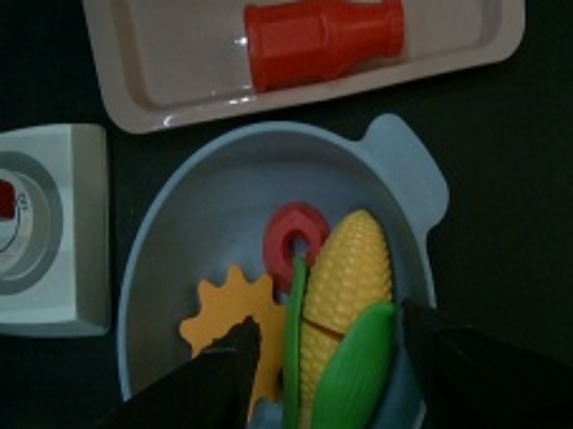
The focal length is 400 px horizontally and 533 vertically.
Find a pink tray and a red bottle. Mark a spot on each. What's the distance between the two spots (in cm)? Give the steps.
Pink tray: at (152, 79), depth ≈ 20.9 cm
Red bottle: at (329, 36), depth ≈ 19.3 cm
Offset in the image plane ≈ 9.4 cm
Depth offset = 20.9 - 19.3 = 1.6 cm
Straight-line distance = √(offset in the image plane² + depth offset²) = √(9.4² + 1.6²) = 9.5 cm
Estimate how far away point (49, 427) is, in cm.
20.1
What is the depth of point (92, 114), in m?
0.21
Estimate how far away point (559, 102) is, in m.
0.22
